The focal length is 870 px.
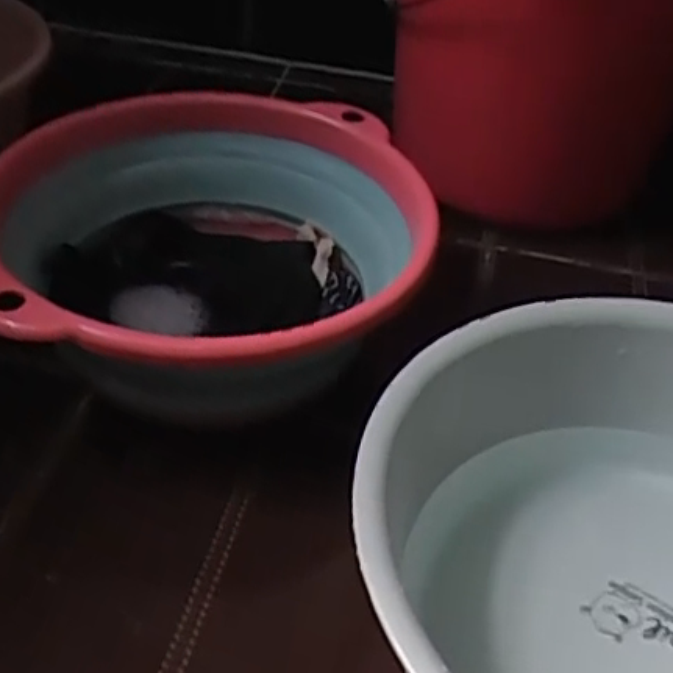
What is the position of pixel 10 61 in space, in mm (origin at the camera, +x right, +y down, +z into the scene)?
(-358, -301, 955)

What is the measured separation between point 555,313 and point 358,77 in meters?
0.68

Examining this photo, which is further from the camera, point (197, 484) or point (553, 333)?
point (197, 484)

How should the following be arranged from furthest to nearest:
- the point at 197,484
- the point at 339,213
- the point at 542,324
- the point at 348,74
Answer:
the point at 348,74 → the point at 339,213 → the point at 197,484 → the point at 542,324

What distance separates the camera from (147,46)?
1240 mm

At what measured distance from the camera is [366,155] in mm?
796

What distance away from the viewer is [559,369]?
620 millimetres

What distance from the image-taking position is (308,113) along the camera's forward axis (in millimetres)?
813

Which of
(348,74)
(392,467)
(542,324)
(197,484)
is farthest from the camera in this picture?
(348,74)

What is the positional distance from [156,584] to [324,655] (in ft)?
0.50

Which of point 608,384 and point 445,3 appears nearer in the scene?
point 608,384

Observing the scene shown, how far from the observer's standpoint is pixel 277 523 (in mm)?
706

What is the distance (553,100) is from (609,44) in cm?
14.6

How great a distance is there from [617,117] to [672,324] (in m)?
0.52

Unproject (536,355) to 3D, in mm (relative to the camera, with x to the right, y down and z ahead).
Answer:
(138, 13, 611)

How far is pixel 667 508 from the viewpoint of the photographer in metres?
0.63

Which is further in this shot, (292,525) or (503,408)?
(292,525)

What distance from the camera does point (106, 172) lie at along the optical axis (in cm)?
83.1

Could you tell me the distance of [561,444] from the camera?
0.65 metres

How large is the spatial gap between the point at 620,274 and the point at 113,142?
1.718 ft

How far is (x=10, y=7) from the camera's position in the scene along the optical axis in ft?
2.99

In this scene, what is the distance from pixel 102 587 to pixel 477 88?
681mm

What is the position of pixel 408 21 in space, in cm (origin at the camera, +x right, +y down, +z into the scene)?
(7.3, -32.3, 90.8)
